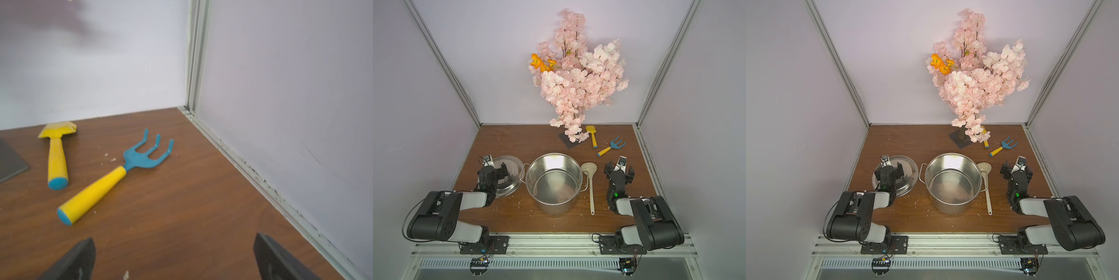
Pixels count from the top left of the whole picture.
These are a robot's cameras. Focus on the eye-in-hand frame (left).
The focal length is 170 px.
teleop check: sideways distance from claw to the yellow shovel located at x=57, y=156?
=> My estimate is 7.7 in left.
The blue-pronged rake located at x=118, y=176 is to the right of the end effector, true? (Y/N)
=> N.
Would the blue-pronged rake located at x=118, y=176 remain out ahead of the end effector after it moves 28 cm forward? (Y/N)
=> N.
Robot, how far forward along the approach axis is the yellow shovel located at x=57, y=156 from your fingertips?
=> The yellow shovel located at x=57, y=156: 7.7 in.
